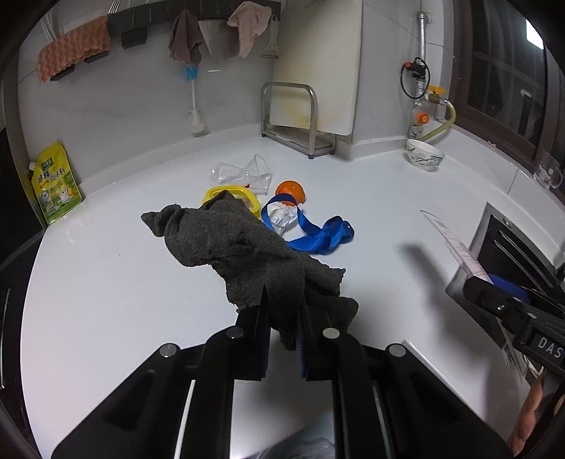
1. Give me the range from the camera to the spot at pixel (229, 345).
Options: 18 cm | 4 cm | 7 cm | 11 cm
7 cm
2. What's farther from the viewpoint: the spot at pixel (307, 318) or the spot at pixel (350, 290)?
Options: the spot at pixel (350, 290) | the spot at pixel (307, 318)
the spot at pixel (350, 290)
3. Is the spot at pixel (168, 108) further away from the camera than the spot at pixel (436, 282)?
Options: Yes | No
Yes
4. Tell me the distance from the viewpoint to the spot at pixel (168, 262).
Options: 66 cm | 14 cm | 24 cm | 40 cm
24 cm
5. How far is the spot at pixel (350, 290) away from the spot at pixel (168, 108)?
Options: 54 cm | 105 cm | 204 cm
54 cm
